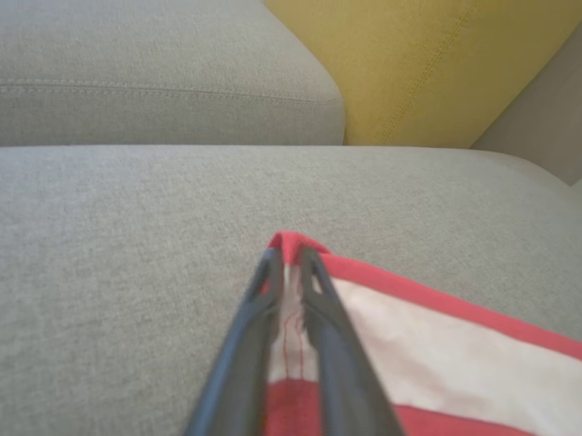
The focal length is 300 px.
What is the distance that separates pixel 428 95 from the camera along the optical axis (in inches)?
18.11

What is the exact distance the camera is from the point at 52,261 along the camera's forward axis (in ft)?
0.375

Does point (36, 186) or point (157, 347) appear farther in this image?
point (36, 186)

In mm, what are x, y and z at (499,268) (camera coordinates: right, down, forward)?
(148, 36, 206)

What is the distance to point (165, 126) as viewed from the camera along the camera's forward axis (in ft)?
1.068

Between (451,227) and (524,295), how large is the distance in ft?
0.215

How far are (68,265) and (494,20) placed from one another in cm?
52.2

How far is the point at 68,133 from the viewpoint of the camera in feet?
0.910

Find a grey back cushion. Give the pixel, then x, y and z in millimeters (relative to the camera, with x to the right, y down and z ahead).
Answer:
[82, 66], at (-196, -143, 277)

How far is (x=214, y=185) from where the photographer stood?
0.585 feet

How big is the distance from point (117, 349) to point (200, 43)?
0.369 m

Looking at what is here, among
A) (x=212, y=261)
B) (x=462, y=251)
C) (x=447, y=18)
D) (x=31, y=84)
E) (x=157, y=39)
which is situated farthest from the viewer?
(x=447, y=18)

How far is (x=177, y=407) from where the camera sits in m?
0.093

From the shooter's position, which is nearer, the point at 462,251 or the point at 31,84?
the point at 462,251

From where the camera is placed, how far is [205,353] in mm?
107

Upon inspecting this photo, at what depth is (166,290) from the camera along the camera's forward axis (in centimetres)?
12.0

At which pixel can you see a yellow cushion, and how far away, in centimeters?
(422, 61), 41.9 centimeters

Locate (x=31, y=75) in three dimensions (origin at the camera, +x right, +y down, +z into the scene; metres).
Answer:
(-0.227, -0.126, 0.252)

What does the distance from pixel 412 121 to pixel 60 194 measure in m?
0.493
